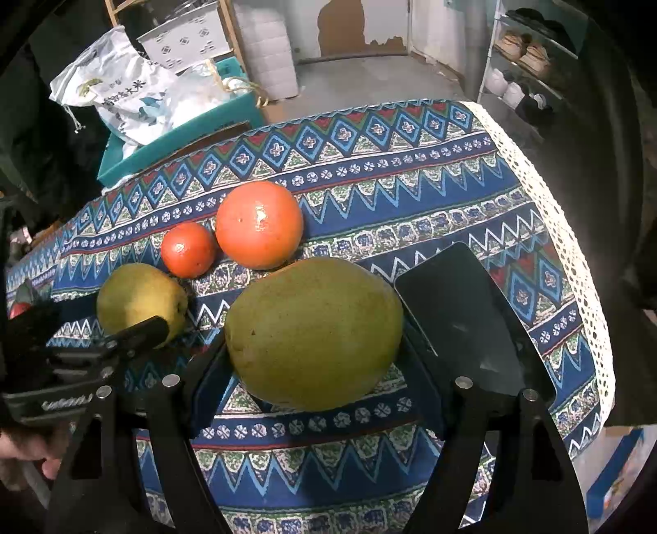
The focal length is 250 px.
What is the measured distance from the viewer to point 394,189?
0.217 metres

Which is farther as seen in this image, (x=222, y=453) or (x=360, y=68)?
(x=360, y=68)

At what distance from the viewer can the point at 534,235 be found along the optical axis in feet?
0.534

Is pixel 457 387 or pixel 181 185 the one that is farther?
pixel 181 185

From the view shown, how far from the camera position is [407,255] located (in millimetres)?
190

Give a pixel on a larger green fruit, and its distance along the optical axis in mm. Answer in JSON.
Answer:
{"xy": [314, 333], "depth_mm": 83}

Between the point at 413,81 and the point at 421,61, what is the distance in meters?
0.392

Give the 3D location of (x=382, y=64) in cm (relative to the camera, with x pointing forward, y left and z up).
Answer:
(107.1, -37.2, 114.9)

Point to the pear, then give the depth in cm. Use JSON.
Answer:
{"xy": [140, 296], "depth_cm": 14.9}

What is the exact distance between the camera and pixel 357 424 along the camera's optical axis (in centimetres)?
14.3

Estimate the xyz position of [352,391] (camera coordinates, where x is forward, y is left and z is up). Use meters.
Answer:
(0.087, -0.013, -0.048)

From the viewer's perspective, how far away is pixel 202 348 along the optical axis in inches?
7.14

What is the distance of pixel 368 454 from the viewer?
0.130 metres

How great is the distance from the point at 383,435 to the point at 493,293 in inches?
5.05

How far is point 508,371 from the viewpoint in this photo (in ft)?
0.423

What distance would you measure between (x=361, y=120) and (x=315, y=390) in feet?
0.830

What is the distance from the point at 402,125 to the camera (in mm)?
232

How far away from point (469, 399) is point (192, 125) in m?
0.482

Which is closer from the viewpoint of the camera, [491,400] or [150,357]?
[491,400]
